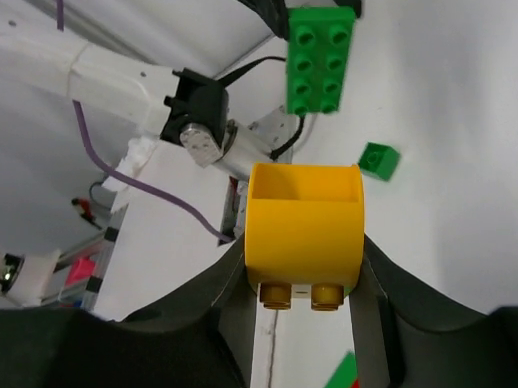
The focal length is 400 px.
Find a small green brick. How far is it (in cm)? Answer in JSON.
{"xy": [320, 29], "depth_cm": 17.7}
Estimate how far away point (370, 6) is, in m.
0.566
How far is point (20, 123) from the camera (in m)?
1.143
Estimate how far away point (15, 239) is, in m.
1.717
